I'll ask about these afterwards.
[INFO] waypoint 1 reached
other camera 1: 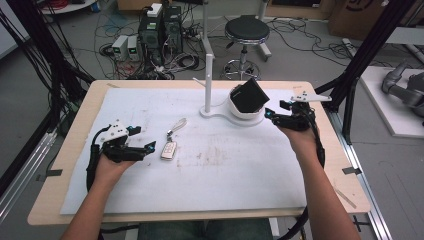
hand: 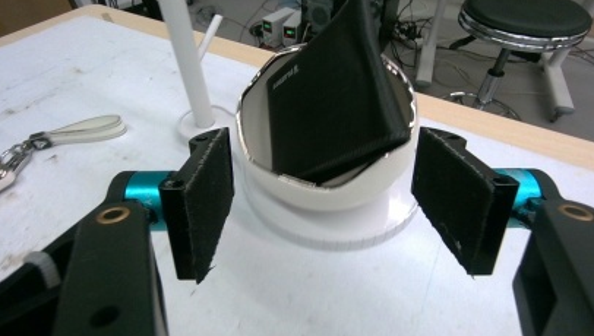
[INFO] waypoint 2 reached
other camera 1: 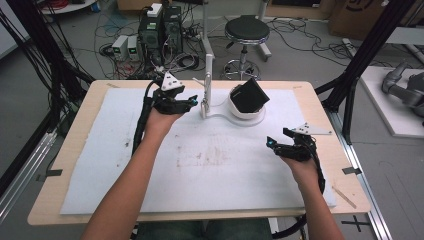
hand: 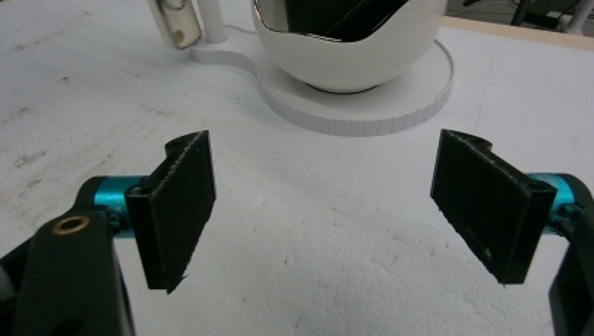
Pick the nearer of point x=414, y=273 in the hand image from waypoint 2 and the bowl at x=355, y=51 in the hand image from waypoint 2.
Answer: Point x=414, y=273 in the hand image from waypoint 2.
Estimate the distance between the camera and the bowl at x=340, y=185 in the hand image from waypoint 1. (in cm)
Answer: About 20.0 cm.
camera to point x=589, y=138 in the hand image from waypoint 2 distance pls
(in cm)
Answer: About 22.0 cm.
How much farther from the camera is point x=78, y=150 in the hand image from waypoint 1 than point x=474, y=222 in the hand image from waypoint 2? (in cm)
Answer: 23.6 cm.
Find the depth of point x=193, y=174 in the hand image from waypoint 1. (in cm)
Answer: About 8.1 cm.
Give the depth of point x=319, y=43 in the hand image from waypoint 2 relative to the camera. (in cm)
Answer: About 18.8 cm.
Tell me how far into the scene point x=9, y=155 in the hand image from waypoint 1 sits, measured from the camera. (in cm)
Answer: About 29.7 cm.
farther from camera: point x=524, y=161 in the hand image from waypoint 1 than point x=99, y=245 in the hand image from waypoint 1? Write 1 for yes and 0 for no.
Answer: 1
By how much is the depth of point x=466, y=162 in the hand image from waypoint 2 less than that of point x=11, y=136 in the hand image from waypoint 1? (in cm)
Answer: 24.7 cm.
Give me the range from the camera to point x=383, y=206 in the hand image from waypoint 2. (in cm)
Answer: About 18.9 cm.
